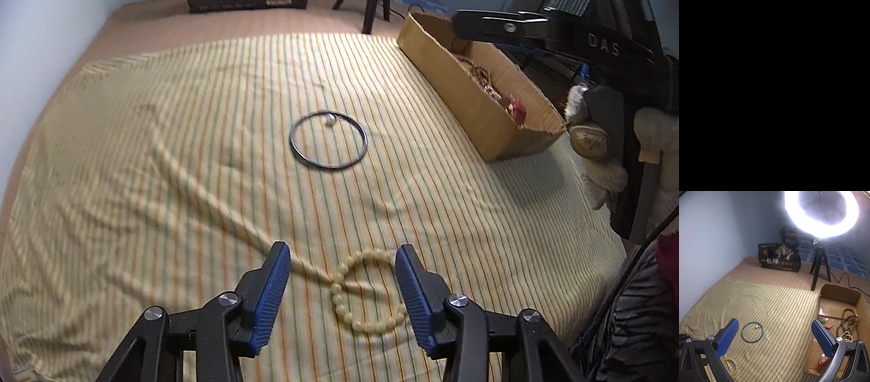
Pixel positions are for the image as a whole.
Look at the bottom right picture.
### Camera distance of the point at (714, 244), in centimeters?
43.8 centimeters.

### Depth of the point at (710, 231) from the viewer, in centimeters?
37.3 centimeters.

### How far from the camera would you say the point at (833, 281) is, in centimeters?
37.1 centimeters.

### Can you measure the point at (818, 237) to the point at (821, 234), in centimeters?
3.1 centimeters.

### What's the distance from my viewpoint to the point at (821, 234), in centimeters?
24.5 centimeters.

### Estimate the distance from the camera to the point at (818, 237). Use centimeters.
27.5 centimeters.

